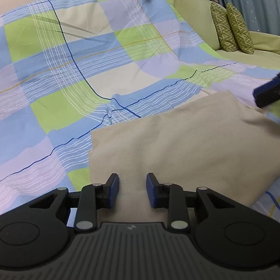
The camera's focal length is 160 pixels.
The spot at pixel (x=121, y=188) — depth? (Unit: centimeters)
Approximately 14.6 centimeters
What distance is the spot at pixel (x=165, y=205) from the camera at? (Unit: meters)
Approximately 0.102 meters
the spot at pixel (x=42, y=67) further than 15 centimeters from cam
Yes
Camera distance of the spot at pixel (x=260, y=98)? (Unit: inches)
Approximately 7.9 inches
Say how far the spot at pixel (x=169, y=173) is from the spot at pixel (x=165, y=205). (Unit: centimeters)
Approximately 5.5 centimeters
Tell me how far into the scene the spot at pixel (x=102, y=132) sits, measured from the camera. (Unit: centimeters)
Approximately 23.0 centimeters
